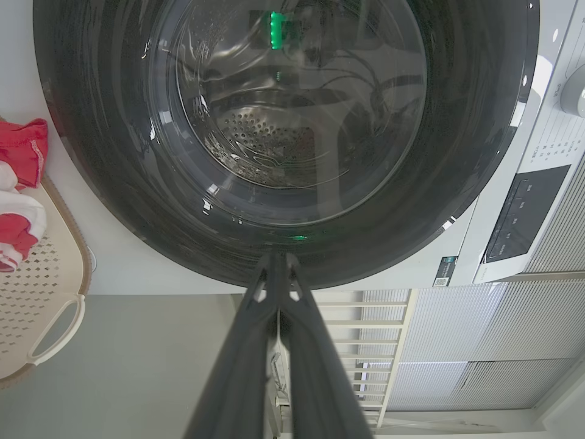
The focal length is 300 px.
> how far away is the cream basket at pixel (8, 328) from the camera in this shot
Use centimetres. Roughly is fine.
39 centimetres
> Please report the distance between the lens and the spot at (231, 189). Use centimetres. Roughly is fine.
43 centimetres
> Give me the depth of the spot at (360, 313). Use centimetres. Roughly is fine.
185 centimetres
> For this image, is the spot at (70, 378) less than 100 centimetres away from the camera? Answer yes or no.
yes
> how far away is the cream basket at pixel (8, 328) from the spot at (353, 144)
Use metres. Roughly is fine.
0.55 metres
